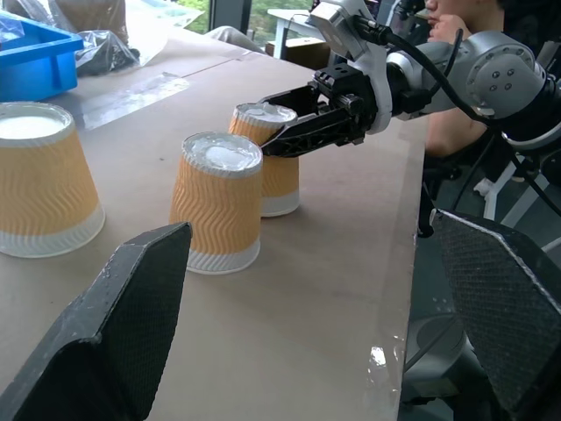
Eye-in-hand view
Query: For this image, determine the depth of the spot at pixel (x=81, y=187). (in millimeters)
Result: Looks like 239 millimeters.
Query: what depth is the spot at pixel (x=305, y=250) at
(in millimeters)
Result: 290 millimeters or so.
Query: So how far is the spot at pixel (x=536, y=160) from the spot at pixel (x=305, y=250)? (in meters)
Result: Approximately 0.243 meters.
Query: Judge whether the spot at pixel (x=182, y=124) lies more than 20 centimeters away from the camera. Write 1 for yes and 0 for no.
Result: 1
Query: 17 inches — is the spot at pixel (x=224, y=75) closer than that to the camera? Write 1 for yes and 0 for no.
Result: 0
